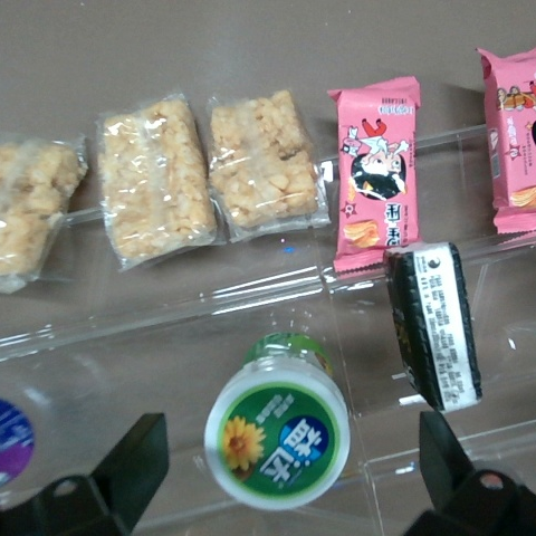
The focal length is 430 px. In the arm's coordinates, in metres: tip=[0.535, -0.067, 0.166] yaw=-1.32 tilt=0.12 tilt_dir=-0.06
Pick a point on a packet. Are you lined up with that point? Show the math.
Packet: pixel (528, 84)
Going straight down, the gripper lands at: (297, 411)
Error right in the picture ~ 0.144 m
Error up in the picture ~ 0.163 m
Picture right, in the arm's axes = (cos(yaw), sin(yaw)) = (cos(-1.32), sin(-1.32)) = (0.248, -0.969)
Picture up, in the arm's axes = (-sin(yaw), cos(yaw)) = (0.969, 0.248)
Move = error right * picture right + error up * picture up = 0.144 * (0.248, -0.969) + 0.163 * (0.969, 0.248) = (0.194, -0.099) m
New position = tip + move = (0.535, -0.067) + (0.194, -0.099) = (0.729, -0.166) m
Distance to move = sqrt(0.194**2 + (-0.099)**2) = 0.218 m
Lined up (within 0.02 m)? 0.218 >= 0.02, so no
